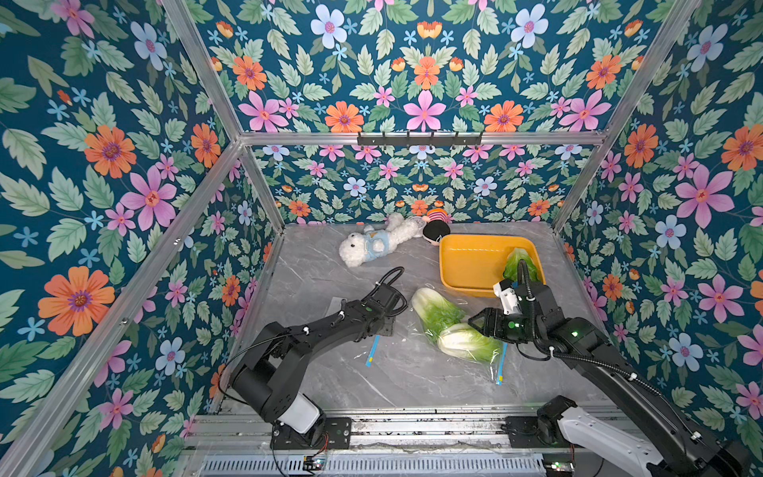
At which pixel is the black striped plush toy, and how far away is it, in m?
(436, 225), 1.134 m
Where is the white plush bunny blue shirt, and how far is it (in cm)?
(355, 249), 104.0 cm
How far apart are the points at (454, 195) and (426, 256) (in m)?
0.266
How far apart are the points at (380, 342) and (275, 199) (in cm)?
70.8
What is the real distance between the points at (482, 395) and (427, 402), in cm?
15.8
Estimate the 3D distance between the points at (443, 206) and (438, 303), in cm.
45.3
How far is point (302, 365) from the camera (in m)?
0.452
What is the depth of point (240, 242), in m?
1.012
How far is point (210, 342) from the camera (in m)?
0.847
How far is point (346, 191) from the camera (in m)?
1.134
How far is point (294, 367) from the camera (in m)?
0.444
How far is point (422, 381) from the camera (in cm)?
83.9
